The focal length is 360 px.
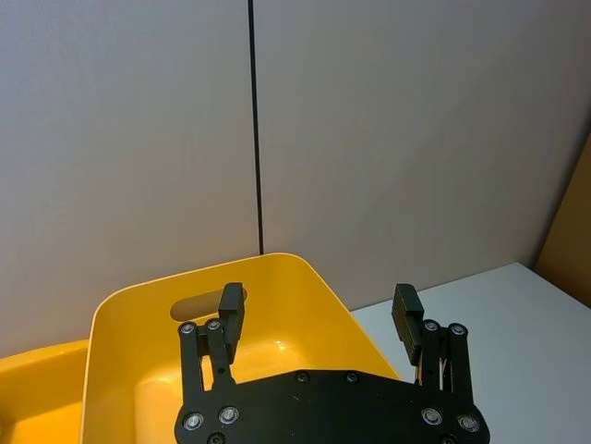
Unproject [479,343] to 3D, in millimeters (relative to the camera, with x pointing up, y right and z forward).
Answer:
(-151, 227, 447)

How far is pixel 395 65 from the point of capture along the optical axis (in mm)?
340

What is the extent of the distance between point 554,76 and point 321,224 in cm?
32.7

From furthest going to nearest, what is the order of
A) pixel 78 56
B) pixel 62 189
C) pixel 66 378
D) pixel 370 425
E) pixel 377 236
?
pixel 377 236 → pixel 66 378 → pixel 62 189 → pixel 78 56 → pixel 370 425

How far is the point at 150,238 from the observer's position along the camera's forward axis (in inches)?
13.04

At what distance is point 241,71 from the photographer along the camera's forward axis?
292 mm

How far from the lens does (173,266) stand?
0.354 m

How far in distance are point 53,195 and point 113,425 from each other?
185 millimetres

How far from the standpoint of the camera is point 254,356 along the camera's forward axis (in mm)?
415

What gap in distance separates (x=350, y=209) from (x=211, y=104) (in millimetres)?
187

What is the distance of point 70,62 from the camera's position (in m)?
0.248

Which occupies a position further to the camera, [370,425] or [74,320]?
[74,320]

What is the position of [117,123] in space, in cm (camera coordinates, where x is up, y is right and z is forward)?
(7.5, -13.8, 27.6)

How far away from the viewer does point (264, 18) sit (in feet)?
0.919

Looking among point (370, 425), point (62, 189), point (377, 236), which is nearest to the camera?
point (370, 425)

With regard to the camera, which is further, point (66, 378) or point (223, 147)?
point (66, 378)

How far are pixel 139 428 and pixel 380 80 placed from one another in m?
0.397

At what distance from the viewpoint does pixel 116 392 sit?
1.042ft

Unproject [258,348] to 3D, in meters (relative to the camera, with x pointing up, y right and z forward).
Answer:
(-0.147, -0.045, 0.422)

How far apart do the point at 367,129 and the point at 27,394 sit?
1.335 feet

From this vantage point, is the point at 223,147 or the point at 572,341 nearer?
the point at 223,147

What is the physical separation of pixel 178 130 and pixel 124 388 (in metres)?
0.249

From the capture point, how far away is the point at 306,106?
1.074ft
